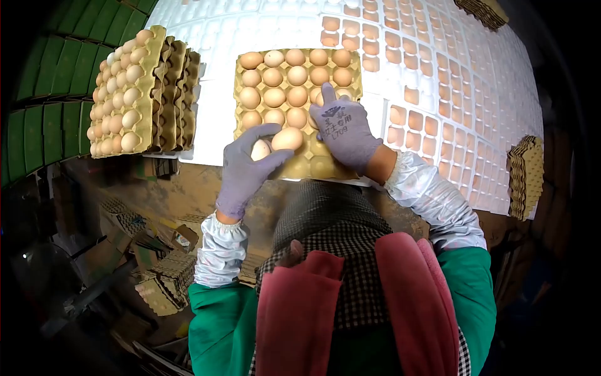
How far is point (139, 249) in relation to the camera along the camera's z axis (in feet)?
4.160

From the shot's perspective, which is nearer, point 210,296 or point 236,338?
point 236,338

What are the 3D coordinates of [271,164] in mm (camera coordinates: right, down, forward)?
(-30, -30, 279)

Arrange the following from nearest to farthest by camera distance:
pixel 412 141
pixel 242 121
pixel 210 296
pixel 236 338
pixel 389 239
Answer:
pixel 236 338
pixel 389 239
pixel 210 296
pixel 242 121
pixel 412 141

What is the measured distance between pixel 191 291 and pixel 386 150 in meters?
0.400

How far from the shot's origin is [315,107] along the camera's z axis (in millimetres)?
301

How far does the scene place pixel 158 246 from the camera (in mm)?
1402

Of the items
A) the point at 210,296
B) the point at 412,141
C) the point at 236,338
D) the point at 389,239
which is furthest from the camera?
the point at 412,141

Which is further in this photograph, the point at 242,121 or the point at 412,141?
the point at 412,141

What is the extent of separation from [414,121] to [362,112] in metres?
0.320

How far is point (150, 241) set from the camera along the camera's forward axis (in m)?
1.384

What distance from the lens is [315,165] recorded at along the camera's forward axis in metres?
0.420

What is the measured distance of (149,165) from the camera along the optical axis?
1.080 metres

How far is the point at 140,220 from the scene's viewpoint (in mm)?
1511

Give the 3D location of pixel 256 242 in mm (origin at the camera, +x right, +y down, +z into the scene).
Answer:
(-292, 472, 1505)

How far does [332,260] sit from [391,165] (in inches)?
6.04

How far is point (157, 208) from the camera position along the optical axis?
4.937 ft

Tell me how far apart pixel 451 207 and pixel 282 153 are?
0.273 metres

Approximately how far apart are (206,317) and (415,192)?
14.22 inches

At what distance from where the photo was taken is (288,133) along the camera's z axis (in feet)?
0.949

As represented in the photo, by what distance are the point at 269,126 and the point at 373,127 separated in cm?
29.6

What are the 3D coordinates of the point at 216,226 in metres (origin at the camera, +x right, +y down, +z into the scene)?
(-0.117, 0.065, 0.278)

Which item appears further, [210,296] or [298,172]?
[298,172]
